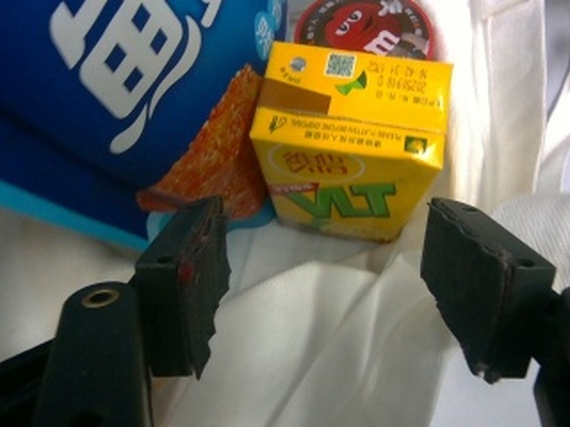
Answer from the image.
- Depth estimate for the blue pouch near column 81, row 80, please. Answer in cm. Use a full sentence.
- The blue pouch near column 81, row 80 is at a depth of 8.7 cm.
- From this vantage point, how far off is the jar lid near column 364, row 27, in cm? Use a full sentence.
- In camera coordinates, the jar lid near column 364, row 27 has a depth of 17.4 cm.
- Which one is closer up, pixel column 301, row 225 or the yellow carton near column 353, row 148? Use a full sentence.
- Comparing how far pixel column 301, row 225 and the yellow carton near column 353, row 148 are from the camera, the nearer is the yellow carton near column 353, row 148.
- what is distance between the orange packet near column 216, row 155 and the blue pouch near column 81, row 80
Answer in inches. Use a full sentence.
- The actual distance between the orange packet near column 216, row 155 and the blue pouch near column 81, row 80 is close to 2.5 in.
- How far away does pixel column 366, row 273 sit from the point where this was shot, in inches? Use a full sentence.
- The distance from the camera to pixel column 366, row 273 is 6.4 in.
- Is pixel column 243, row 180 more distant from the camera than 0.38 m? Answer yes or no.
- No
